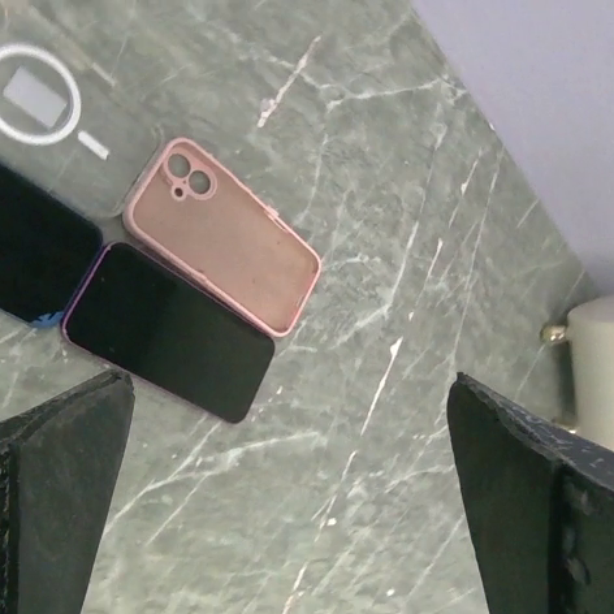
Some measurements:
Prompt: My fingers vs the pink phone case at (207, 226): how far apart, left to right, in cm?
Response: 6.8 cm to the left or so.

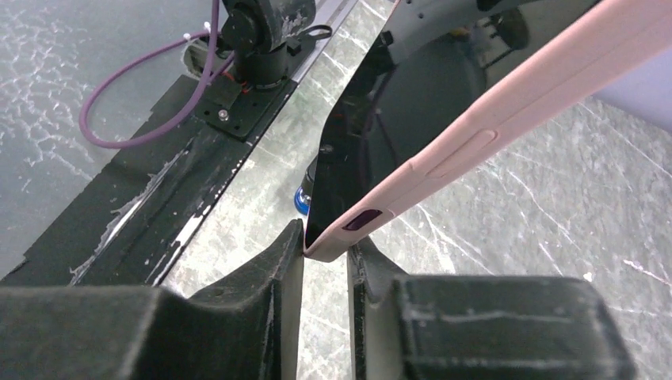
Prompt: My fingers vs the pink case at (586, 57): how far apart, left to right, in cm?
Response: 3.7 cm to the right or so.

